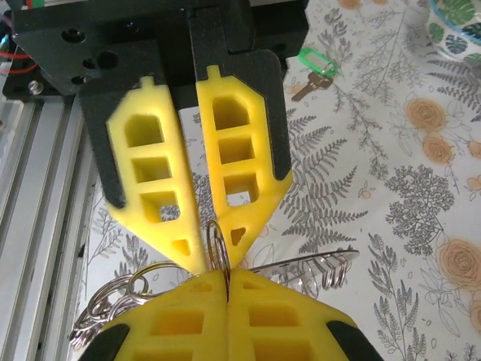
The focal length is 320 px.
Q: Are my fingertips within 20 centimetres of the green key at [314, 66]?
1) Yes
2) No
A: 2
